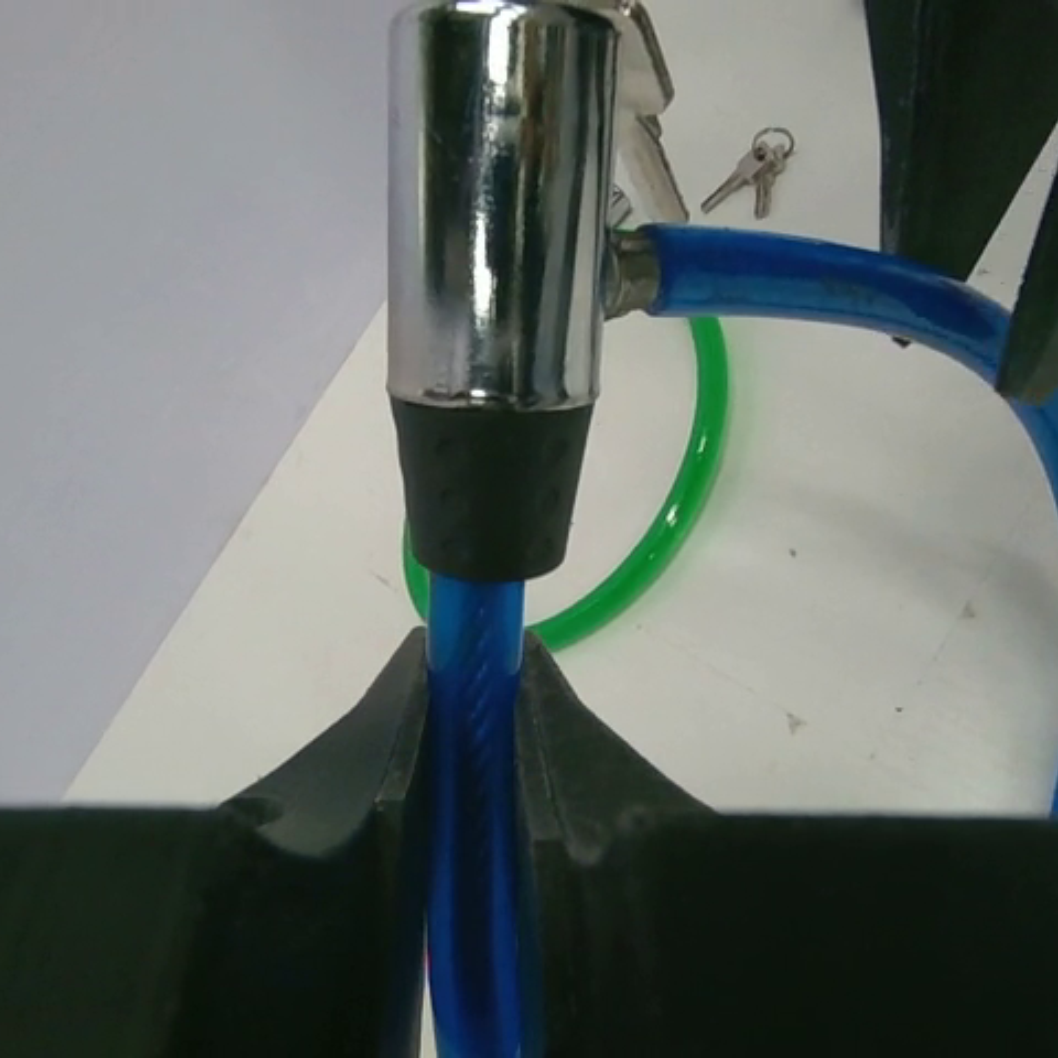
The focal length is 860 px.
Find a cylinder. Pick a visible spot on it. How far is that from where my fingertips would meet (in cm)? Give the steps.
Where the fingertips would meet: pixel (474, 649), depth ≈ 14.9 cm
Cylinder: pixel (501, 87), depth ≈ 8.5 cm
Ahead = object depth - fingertip depth = 8.5 - 14.9 = -6.4 cm
Right of the fingertips ≈ 0.4 cm
Down from the fingertips ≈ -6.4 cm
Straight-line distance = √(ahead² + right² + down²) = √((-6.4)² + 0.4² + (-6.4)²) = 9.1 cm
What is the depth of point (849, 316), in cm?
13.1
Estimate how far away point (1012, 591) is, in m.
0.244
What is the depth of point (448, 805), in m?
0.106
